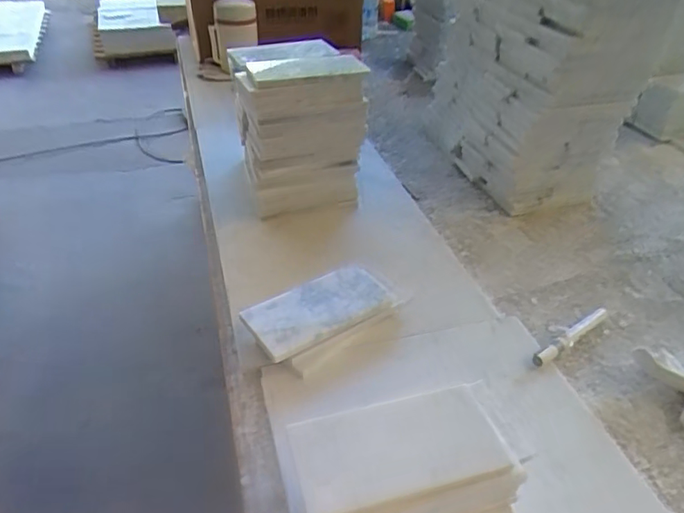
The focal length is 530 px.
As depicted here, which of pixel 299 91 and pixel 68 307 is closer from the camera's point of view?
pixel 299 91

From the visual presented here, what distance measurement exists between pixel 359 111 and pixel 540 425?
44.7 centimetres

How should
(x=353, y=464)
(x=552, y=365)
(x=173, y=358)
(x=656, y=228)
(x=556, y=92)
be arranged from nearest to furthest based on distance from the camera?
(x=353, y=464) < (x=552, y=365) < (x=556, y=92) < (x=656, y=228) < (x=173, y=358)

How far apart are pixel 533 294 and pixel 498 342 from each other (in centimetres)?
11.2

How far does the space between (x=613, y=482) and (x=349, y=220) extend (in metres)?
0.445

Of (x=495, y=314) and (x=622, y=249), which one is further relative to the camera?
(x=622, y=249)

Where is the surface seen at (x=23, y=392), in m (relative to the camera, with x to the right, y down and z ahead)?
(-0.837, 0.357, 1.403)

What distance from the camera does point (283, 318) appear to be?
55.7cm

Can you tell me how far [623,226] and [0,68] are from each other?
2.053 m

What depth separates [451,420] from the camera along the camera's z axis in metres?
0.408

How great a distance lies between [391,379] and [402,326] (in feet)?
0.253

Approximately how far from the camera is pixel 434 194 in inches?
33.96

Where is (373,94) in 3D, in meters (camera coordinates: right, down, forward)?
(0.067, -0.347, 1.141)

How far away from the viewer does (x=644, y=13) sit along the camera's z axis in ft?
2.203

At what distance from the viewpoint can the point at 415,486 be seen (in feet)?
1.213

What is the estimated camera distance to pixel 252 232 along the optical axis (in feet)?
2.301

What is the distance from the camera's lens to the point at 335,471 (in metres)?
0.371

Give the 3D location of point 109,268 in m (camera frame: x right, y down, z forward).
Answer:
(-0.718, 0.039, 1.650)

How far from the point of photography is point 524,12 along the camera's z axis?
78.5 cm

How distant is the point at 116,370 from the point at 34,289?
34.4 cm

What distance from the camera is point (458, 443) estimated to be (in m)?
0.393

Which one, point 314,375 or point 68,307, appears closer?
point 314,375

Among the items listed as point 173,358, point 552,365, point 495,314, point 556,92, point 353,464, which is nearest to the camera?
point 353,464
